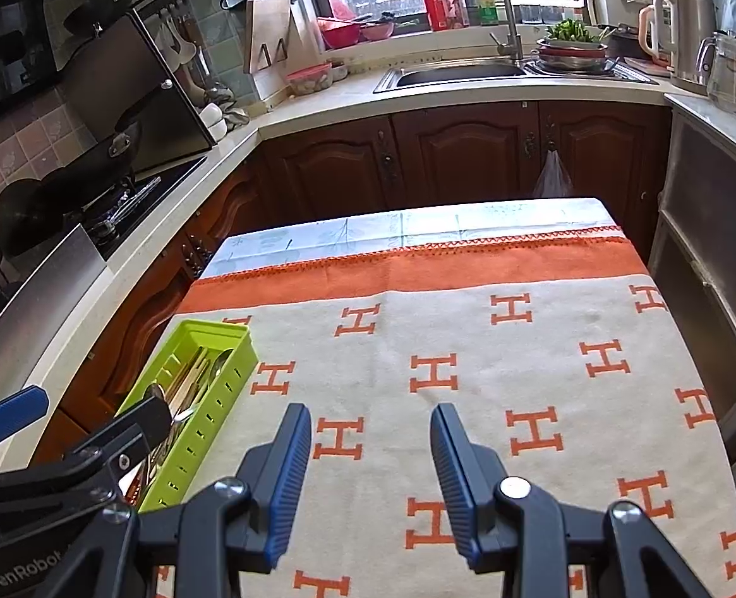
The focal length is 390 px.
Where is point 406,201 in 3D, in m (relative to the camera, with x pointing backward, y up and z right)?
(-1.010, 0.260, 0.103)

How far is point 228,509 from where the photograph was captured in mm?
72

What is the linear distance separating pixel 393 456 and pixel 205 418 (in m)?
0.19

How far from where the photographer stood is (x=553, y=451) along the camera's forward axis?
0.28 metres

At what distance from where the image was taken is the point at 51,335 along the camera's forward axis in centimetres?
41.7

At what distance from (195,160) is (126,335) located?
496mm

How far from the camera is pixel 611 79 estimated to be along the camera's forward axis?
733 mm

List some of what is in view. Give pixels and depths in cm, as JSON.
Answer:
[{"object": "tray", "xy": [219, 416], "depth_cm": 37.0}]

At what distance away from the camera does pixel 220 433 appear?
1.202 ft

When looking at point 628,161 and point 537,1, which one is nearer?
point 628,161

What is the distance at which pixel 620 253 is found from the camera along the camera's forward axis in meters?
0.42

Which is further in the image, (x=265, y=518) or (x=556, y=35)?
(x=556, y=35)

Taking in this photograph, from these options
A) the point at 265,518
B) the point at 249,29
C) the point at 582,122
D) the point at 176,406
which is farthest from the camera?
the point at 249,29

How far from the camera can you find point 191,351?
457 mm

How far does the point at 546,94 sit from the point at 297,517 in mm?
940

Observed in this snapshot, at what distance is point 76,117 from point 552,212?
1.30m

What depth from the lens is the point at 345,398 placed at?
0.37 meters

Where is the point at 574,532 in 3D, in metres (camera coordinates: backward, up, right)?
(-0.064, -0.051, 0.045)
